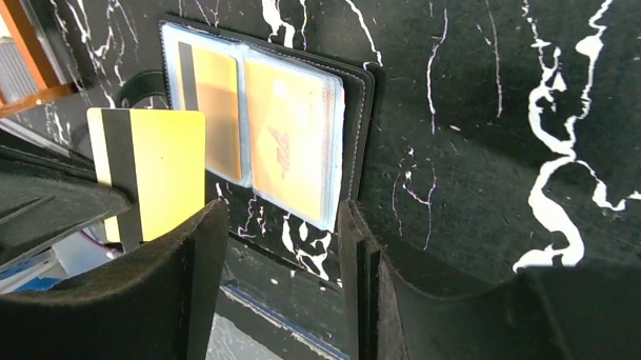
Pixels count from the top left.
| the gold credit card seen at (148,151) left/right of gripper | left |
